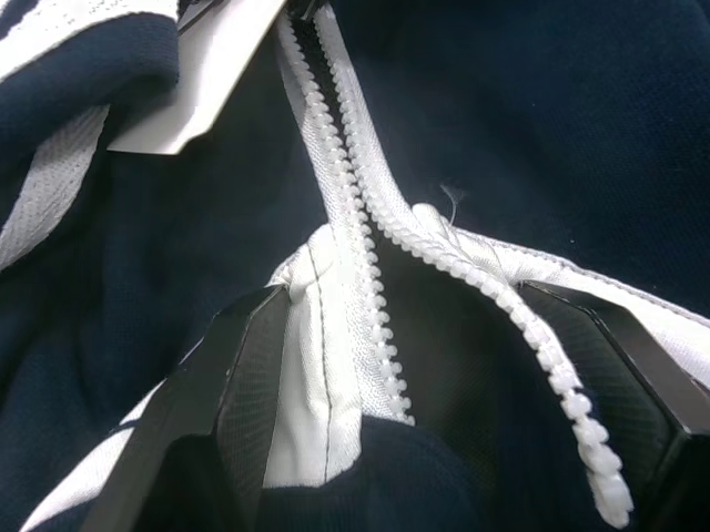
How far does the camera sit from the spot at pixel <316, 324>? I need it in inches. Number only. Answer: 3.9
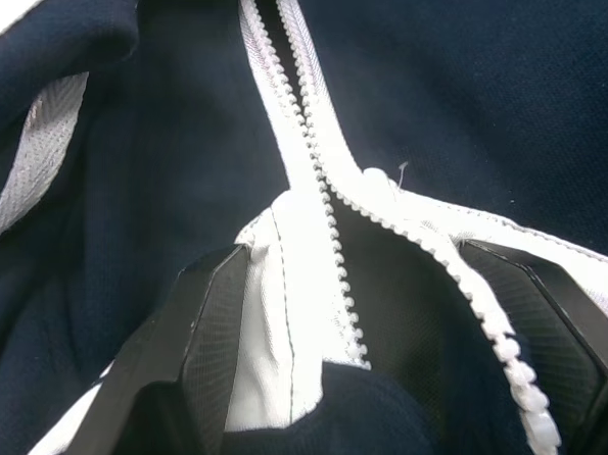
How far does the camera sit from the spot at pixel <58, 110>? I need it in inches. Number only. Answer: 3.9
